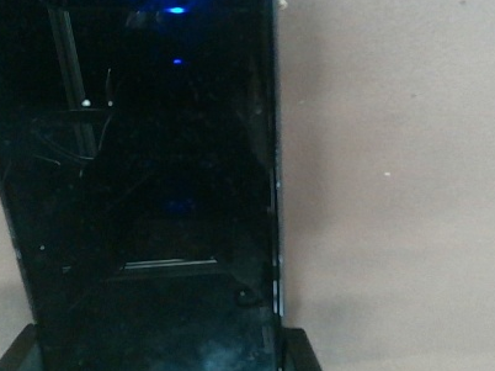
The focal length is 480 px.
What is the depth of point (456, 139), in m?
0.13
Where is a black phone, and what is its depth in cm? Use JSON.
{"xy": [122, 78], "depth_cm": 10.8}
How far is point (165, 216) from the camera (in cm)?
12.2
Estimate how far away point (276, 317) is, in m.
0.13
